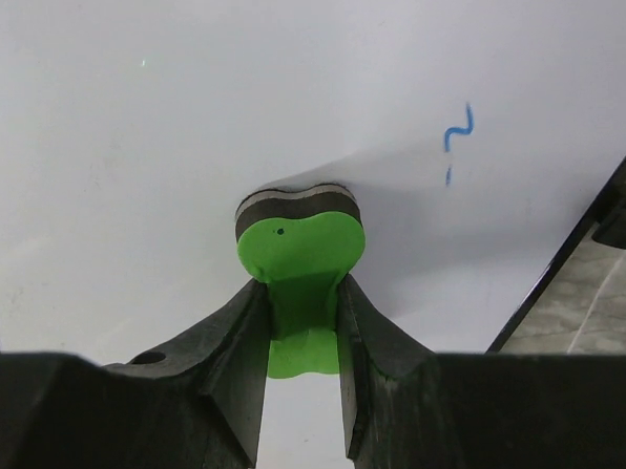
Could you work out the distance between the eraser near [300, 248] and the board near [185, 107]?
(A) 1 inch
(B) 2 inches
(B)
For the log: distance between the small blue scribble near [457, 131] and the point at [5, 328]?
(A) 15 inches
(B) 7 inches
(B)
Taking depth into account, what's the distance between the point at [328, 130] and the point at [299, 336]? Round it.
3 inches
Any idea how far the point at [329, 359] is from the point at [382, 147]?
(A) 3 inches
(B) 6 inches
(A)
